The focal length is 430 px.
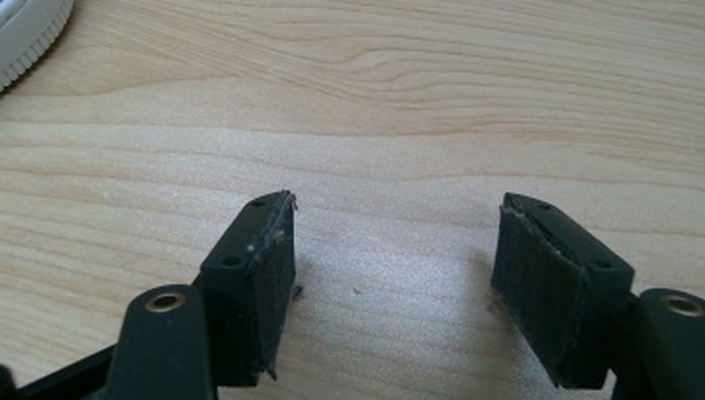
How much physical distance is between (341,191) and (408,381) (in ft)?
0.17

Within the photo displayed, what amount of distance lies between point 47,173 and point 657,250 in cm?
17.1

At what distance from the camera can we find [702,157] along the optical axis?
0.413 ft

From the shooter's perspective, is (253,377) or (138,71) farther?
(138,71)

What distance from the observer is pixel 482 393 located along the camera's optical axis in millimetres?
93

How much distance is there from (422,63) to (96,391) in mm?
128

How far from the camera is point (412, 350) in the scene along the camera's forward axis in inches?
3.85

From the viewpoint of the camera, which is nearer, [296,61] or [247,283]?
[247,283]

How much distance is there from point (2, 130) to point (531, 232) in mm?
153

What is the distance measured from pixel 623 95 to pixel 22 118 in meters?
0.19

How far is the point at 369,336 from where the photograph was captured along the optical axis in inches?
3.92

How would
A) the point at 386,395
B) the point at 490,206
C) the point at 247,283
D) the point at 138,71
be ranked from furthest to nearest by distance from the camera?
the point at 138,71 > the point at 490,206 > the point at 386,395 > the point at 247,283

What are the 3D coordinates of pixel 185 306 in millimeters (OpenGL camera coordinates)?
(-24, -16, -62)

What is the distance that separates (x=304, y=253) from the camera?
0.363ft

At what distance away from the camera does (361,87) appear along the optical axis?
0.14 meters

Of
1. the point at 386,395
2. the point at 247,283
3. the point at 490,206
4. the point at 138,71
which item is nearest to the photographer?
the point at 247,283

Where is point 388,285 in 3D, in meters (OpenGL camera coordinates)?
(0.009, -0.021, -0.106)

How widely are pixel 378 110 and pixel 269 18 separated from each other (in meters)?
0.06

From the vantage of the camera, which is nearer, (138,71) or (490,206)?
(490,206)

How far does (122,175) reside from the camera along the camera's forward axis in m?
0.12

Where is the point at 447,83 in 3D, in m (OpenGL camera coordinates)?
(0.032, 0.039, -0.142)

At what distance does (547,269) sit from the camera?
0.07 m

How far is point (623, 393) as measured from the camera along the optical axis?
63mm
